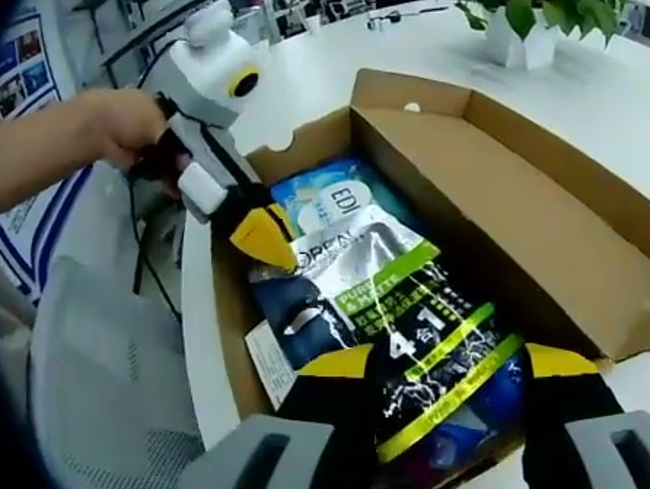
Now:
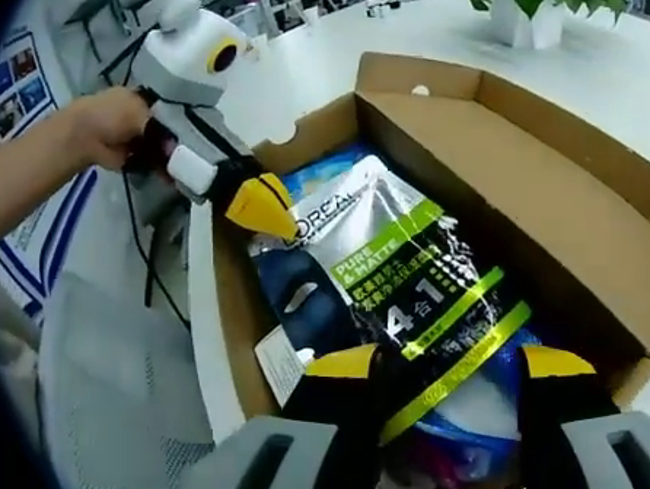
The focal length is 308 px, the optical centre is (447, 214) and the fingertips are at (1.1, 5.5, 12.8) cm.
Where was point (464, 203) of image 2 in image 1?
[443, 217]
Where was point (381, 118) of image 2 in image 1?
[373, 133]
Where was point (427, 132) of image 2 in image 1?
[416, 148]
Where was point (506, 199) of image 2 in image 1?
[482, 212]
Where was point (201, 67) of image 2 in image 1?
[224, 90]
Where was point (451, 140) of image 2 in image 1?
[438, 157]
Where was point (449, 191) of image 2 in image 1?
[431, 205]
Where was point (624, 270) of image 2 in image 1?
[589, 281]
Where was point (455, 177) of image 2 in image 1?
[438, 192]
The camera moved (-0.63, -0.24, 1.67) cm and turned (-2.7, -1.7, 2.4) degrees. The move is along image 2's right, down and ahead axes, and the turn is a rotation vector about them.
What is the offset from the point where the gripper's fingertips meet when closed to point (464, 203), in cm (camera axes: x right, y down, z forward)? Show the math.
Match in image 1: (443, 217)
Lens distortion: small
Without the rotation = (443, 217) rotated by (2.7, 1.7, -2.4) degrees = (452, 202)
Parallax in x = 452 - 464 = -12 px
Pixels from centre = 452 - 447 = 5 px
Depth = (focal length * move right - pixels from centre * move ahead) / parallax = (308 * (-0.63) - 5 * 1.67) / (-12) = (-194.04 - 8.35) / (-12) = -202.39 / (-12) = 16.9 cm
Right of the camera = (x - centre x) * depth / focal length = (464 - 447) * 16.9 / 308 = 0.9 cm
Down from the camera = (y - centre y) * depth / focal length = (203 - 214) * 16.9 / 308 = -0.6 cm
From the fingertips = (right, down, depth) - fingertips = (0.9, -0.6, 16.9) - (1.1, 5.5, 12.8) = (-0.2, -6.1, 4.1) cm
Between the fingers? no
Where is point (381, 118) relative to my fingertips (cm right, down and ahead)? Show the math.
Match in image 1: (373, 133)
Lens distortion: small
Without the rotation = (373, 133) rotated by (2.7, 1.7, -2.4) degrees = (378, 121)
Parallax in x = 378 - 381 = -3 px, too small to triangulate
Depth by eye ~ 23.0 cm
Right of the camera ~ -5.2 cm
Down from the camera ~ -7.5 cm
From the fingertips = (right, down, depth) - fingertips = (-5.2, -7.5, 23.0) - (1.1, 5.5, 12.8) = (-6.3, -13.0, 10.2) cm
Between the fingers? no
